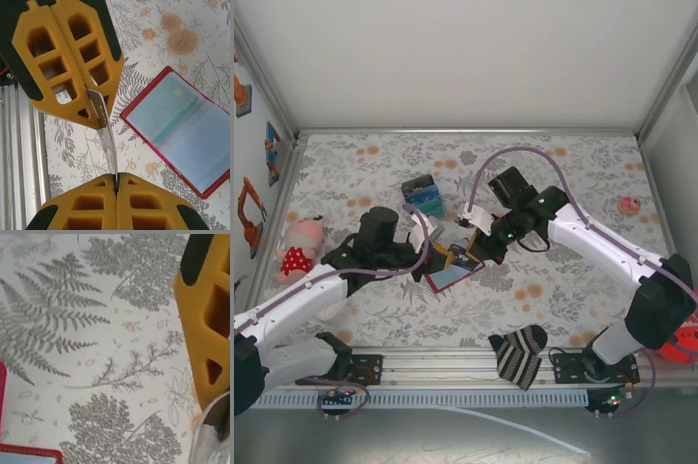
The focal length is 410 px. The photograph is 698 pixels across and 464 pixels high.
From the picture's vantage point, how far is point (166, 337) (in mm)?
378

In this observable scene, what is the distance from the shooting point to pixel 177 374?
0.353 m

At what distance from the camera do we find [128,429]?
305mm

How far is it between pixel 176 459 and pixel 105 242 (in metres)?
0.245

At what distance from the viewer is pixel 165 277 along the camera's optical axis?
0.434 metres

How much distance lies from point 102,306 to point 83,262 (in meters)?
0.057

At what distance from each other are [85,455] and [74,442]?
1.2 cm

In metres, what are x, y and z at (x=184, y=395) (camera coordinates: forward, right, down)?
(0.340, 0.059, 0.040)

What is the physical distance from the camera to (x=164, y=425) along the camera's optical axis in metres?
0.316

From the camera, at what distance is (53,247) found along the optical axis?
1.346 feet

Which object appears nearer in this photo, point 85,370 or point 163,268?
point 85,370

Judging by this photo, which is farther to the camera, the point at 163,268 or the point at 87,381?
the point at 163,268

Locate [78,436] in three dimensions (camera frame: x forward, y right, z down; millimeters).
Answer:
(291, -26, 63)

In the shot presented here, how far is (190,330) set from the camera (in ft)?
0.327

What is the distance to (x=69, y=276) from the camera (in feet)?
1.285

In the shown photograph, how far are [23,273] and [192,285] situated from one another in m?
0.300

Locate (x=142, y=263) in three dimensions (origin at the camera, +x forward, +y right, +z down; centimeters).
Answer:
(43.7, 3.0, -8.9)

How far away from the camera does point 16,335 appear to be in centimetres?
33.3

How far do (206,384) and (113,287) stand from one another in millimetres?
308

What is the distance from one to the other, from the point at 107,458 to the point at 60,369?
0.081 meters

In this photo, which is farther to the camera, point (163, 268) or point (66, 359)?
point (163, 268)
